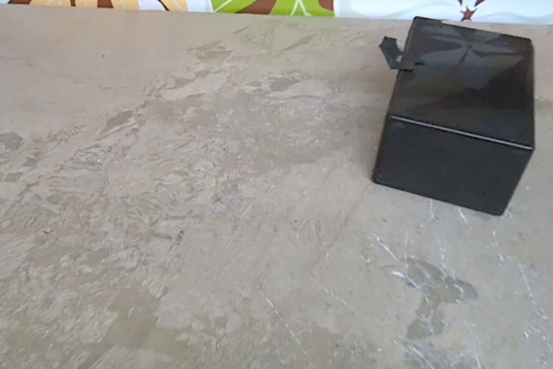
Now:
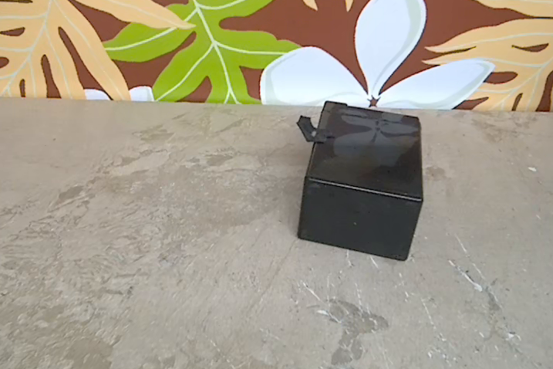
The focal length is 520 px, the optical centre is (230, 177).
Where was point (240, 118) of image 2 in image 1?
[309, 34]
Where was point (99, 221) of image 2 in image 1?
[149, 153]
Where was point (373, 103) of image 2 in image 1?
[467, 16]
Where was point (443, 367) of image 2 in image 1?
[542, 351]
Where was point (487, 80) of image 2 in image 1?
out of view
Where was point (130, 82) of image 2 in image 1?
out of view
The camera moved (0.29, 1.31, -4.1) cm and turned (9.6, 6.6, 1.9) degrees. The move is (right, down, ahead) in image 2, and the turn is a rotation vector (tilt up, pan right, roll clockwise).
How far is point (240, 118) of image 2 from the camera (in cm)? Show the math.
In image 1: (309, 34)
Lens distortion: small, but non-square pixels can throw off triangulation
Depth by eye ≈ 46.6 cm
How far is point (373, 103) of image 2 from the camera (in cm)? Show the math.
In image 1: (467, 16)
Lens distortion: small, but non-square pixels can throw off triangulation
Depth by eye ≈ 53.6 cm
